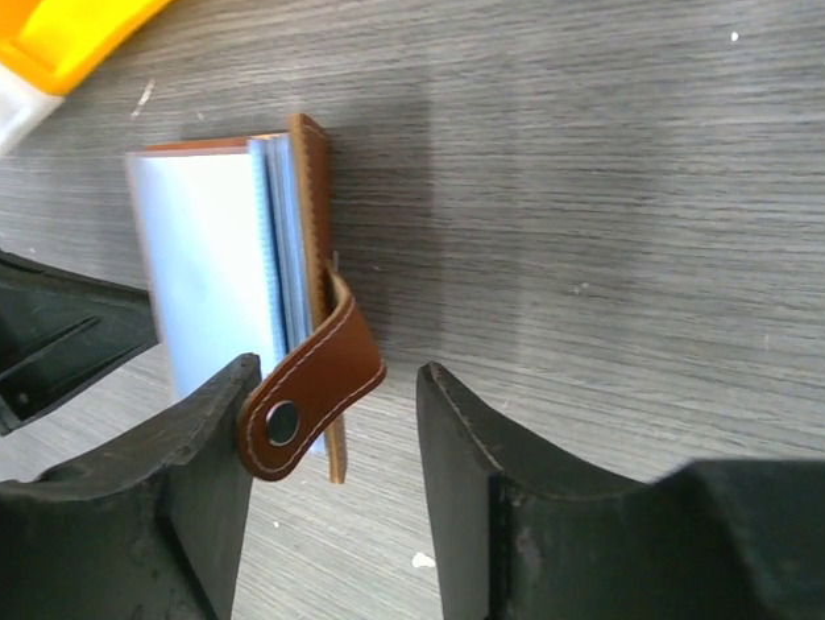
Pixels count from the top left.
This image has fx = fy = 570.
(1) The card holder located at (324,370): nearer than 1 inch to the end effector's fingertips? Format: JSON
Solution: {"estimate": true}
